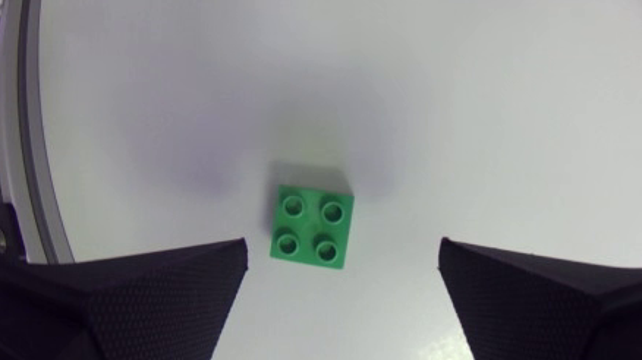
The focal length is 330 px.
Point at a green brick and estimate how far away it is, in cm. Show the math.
Location: (312, 212)
Opposite edges: (274, 221), (348, 232)
Apparent size = √((348 - 274)² + (232 - 221)²) = 75 px
Actual size ≈ 3.1 cm
Distance = focal length · actual size / apparent size = 330 · 3.1 / 75 = 13.6 cm
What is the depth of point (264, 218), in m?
0.15
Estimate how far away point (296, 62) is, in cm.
15.9
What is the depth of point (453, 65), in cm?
15.9
